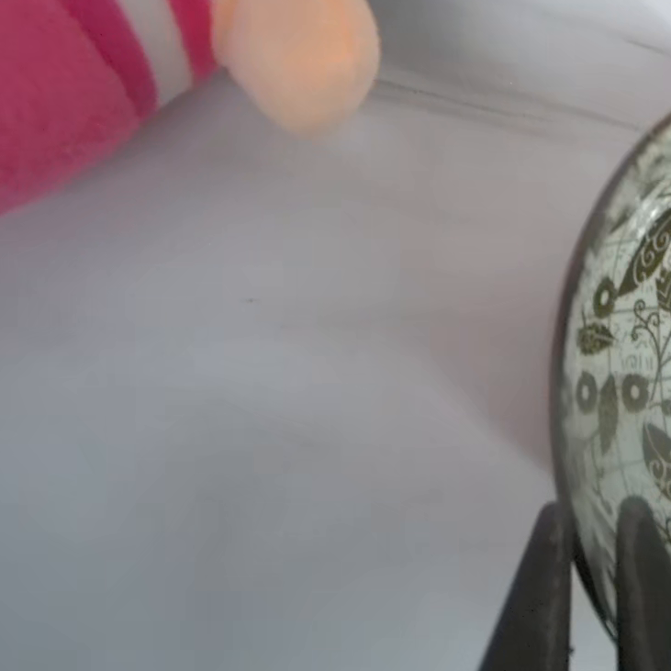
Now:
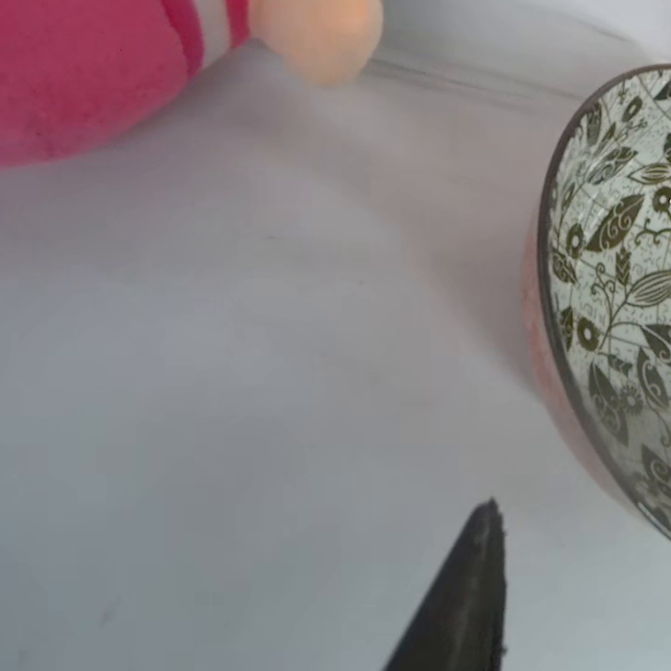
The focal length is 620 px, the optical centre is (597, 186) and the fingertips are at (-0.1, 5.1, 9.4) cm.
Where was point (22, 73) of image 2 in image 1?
out of view
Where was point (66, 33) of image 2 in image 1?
out of view
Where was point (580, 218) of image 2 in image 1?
[609, 268]
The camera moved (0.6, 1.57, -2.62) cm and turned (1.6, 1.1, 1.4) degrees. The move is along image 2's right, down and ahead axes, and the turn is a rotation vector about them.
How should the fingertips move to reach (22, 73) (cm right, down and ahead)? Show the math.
Match in image 1: out of view, so can't triangulate
Depth ≈ 10.0 cm
Right of the camera = (x - centre x) * depth / focal length = (22 - 597) * 10.0 / 620 = -9.3 cm
Down from the camera = (y - centre y) * depth / focal length = (73 - 186) * 10.0 / 620 = -1.8 cm
Offset = (right, down, depth) - fingertips = (-9.3, -1.8, 10.0) - (-0.1, 5.1, 9.4) = (-9.2, -6.9, 0.6) cm
Between the fingers? no
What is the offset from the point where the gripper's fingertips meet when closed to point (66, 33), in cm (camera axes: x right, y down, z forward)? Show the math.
Match in image 1: out of view, so can't triangulate
Depth ≈ 10.1 cm
Right of the camera ≈ -8.7 cm
Down from the camera ≈ -2.3 cm
Offset = (right, down, depth) - fingertips = (-8.7, -2.3, 10.1) - (-0.1, 5.1, 9.4) = (-8.6, -7.4, 0.7) cm
Between the fingers? no
